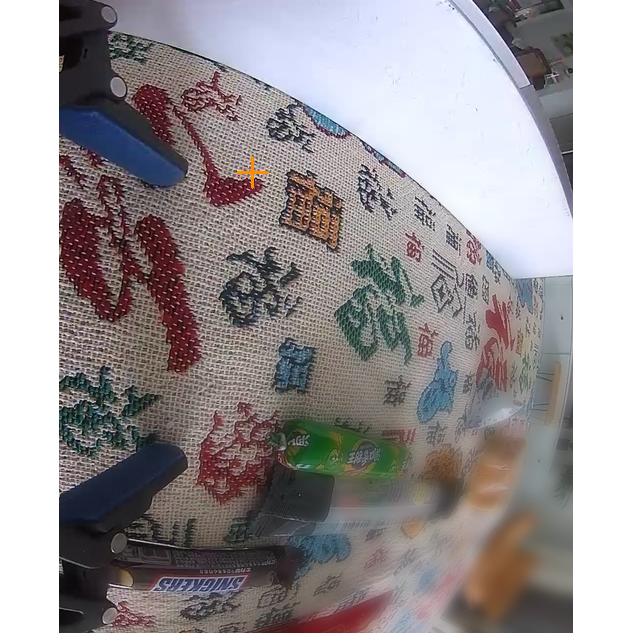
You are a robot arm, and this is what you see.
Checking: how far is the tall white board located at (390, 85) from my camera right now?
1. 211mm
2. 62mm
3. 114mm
3.
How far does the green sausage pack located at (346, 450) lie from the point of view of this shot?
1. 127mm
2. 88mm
1.
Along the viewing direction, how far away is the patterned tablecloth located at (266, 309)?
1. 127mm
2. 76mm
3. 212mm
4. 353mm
1.
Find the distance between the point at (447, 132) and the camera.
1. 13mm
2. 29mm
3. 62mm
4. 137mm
4.
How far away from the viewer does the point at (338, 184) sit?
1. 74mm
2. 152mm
2.
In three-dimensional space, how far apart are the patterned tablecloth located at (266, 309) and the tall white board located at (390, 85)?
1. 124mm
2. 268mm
1.
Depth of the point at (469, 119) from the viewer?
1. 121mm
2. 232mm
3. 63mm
1.
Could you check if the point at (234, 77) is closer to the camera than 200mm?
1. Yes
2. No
1.
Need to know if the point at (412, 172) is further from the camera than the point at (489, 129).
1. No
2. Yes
2.
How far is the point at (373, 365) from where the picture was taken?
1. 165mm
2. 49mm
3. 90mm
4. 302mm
1.
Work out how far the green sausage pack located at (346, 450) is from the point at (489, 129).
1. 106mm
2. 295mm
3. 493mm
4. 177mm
4.
